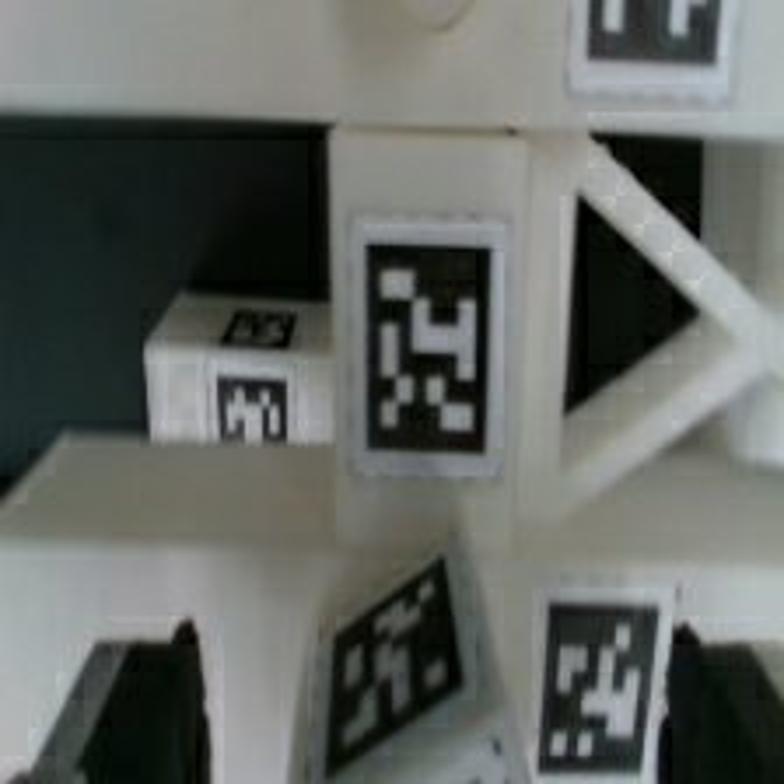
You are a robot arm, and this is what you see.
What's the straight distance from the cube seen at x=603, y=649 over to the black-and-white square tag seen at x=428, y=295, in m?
Estimated: 0.048 m.
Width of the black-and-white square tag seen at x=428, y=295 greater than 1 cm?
Yes
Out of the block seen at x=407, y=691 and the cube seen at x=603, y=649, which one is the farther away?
The cube is farther.
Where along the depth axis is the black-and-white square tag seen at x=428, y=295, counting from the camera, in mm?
Its depth is about 89 mm.
